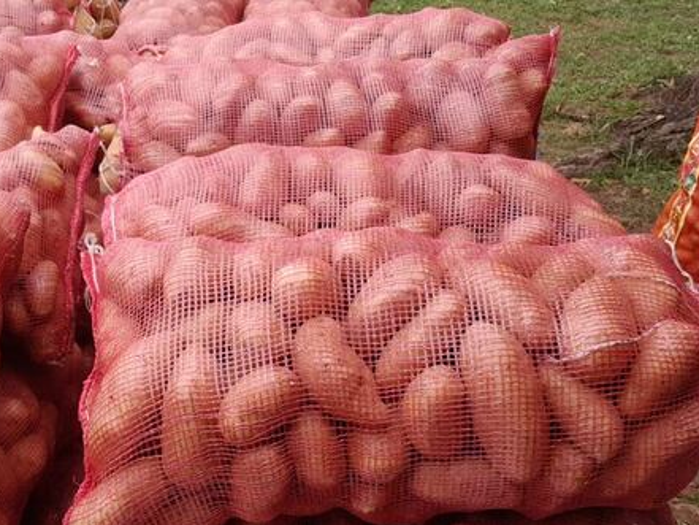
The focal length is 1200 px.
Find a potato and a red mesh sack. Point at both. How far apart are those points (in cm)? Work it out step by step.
Potato: at (504, 402), depth ≈ 128.6 cm
Red mesh sack: at (387, 381), depth ≈ 131.2 cm
Offset across the image ≈ 12.4 cm
Depth offset = 131.2 - 128.6 = 2.6 cm
Total distance = sqrt(offset across the image^2 + depth offset^2) = sqrt(12.4^2 + 2.6^2) = 12.7 cm
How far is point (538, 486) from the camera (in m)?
1.32
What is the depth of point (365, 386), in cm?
130.7
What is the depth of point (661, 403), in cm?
130.6
